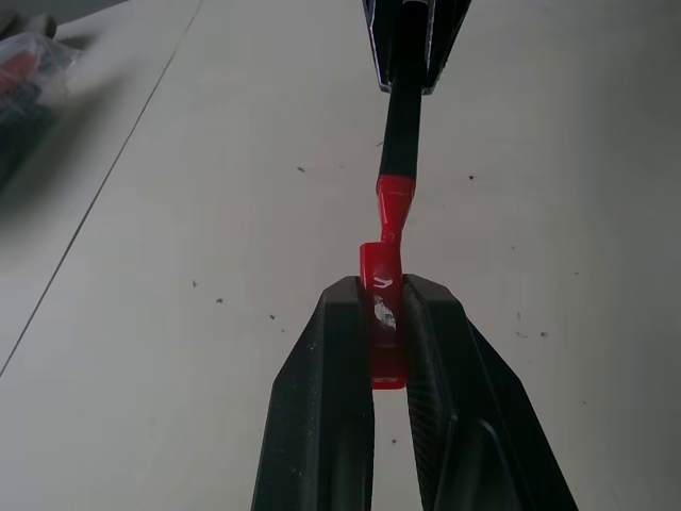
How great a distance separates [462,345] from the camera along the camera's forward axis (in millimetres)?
70

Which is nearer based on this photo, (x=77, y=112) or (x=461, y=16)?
(x=461, y=16)

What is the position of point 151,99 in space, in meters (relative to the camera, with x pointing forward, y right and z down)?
(0.320, -0.145, -0.122)

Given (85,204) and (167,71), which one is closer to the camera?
(85,204)

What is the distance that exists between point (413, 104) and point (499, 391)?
0.080m

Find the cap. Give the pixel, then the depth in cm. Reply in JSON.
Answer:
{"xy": [383, 287], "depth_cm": 9.3}

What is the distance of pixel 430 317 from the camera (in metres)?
0.075

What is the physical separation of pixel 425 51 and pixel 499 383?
95 mm

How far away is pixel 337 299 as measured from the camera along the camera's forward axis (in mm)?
81

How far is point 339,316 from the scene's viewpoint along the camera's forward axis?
0.246ft

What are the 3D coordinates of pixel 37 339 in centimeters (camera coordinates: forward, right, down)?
(20.6, -15.0, 4.1)

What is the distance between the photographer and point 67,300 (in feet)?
0.708

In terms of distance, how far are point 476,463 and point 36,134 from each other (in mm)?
404

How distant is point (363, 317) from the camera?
75mm

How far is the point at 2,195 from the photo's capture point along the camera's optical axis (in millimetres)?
304

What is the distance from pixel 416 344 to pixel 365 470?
2.5 centimetres

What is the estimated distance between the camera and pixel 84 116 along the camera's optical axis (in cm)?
33.6

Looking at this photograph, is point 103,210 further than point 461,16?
Yes
